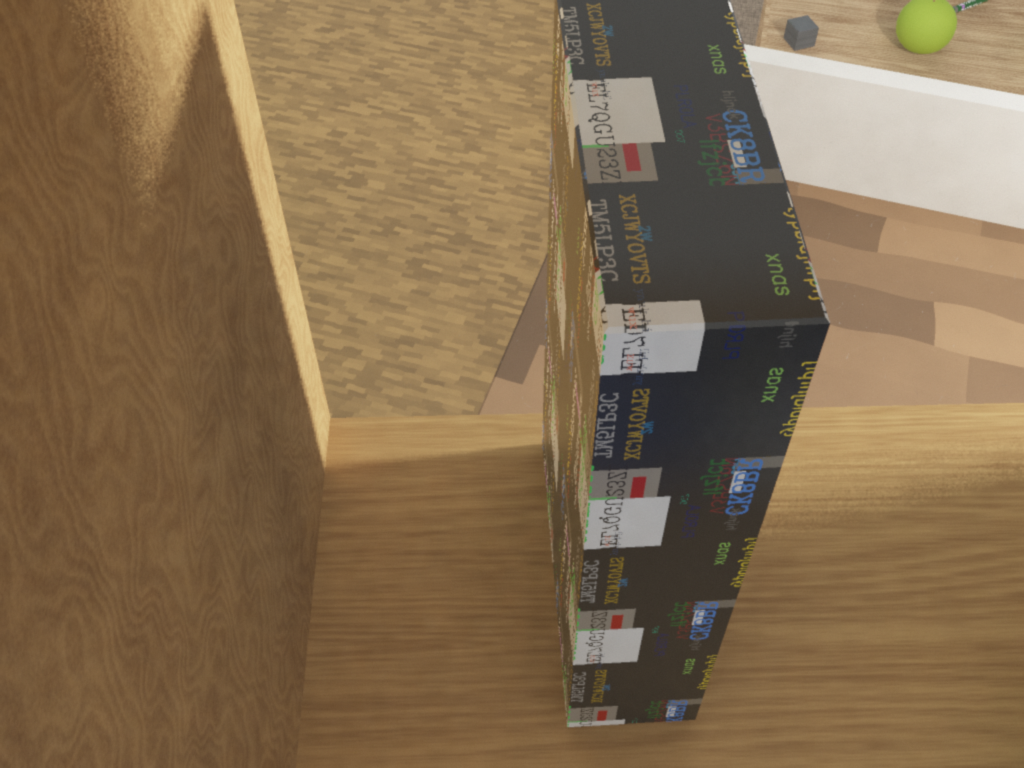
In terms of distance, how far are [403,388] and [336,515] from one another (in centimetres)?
162.8

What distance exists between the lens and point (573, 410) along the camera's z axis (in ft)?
0.82

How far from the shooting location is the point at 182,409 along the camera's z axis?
0.21m

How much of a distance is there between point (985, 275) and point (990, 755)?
0.65m

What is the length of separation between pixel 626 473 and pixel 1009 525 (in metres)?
0.21

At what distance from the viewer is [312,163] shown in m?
2.37

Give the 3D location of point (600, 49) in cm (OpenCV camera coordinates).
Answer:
(1.9, -7.0, 23.0)

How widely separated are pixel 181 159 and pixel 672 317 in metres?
0.10

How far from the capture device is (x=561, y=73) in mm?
239

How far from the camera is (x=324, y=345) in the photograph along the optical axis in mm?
2055

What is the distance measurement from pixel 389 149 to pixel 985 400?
1.78 m

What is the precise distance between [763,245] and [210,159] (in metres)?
0.12

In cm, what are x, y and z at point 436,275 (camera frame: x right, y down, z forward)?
(-14.9, -21.5, 216.5)

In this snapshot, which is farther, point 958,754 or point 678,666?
point 958,754

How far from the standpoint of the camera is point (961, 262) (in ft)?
2.96

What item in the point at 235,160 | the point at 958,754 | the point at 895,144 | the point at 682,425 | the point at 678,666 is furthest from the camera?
the point at 895,144

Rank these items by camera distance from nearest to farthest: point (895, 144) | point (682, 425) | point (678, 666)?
point (682, 425) → point (678, 666) → point (895, 144)

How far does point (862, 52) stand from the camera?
1.50 m

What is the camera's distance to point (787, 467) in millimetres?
380

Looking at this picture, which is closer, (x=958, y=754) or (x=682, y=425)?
(x=682, y=425)

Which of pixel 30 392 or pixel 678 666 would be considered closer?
pixel 30 392

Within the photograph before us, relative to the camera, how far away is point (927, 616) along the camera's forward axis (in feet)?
1.13

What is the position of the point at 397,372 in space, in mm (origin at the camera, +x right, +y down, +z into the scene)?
(-211, -21, 2015)
